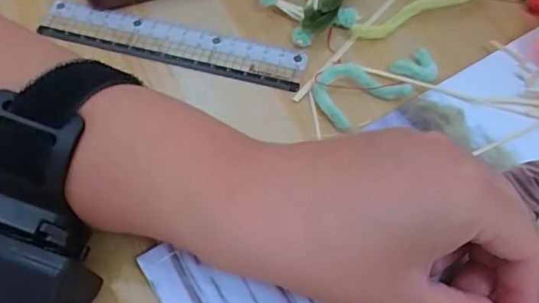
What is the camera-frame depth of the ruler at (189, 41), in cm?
27.7
